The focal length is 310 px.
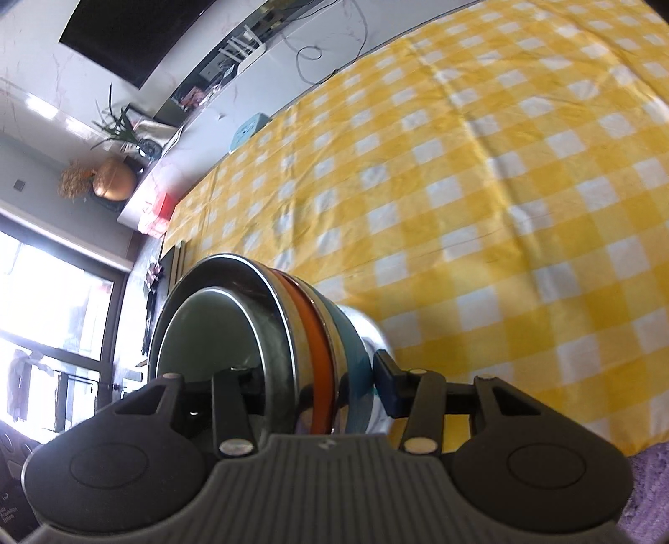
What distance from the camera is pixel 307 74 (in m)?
1.22

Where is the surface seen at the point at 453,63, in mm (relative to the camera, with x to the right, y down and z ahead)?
(129, -228, 249)

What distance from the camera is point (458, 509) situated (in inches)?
1.47

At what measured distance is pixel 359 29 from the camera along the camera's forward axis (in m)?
1.02

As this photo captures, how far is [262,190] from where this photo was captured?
0.37 m

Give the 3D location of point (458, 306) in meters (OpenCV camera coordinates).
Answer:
(0.076, 0.014, 0.174)

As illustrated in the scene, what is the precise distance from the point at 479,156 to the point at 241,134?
1.35 metres

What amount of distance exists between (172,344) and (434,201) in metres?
0.19

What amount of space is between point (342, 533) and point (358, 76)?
43.6 centimetres

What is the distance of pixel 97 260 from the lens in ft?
6.52

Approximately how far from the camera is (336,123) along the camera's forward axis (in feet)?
1.07

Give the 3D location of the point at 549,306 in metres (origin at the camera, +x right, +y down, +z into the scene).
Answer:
(0.119, 0.013, 0.139)

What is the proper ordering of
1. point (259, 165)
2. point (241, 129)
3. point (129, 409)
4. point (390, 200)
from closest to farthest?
1. point (129, 409)
2. point (390, 200)
3. point (259, 165)
4. point (241, 129)

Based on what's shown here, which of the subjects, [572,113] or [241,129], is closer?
[572,113]

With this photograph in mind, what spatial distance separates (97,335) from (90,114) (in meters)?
1.71

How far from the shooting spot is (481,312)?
0.539 feet

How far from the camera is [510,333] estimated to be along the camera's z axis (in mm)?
149

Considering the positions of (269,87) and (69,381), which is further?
(69,381)

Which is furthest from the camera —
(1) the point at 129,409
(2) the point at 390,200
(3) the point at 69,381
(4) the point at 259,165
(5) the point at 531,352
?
(3) the point at 69,381

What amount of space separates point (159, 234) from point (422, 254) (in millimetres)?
2016

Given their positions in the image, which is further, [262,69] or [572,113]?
[262,69]

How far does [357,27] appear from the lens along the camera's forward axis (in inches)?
39.97

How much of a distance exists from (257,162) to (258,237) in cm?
14.3
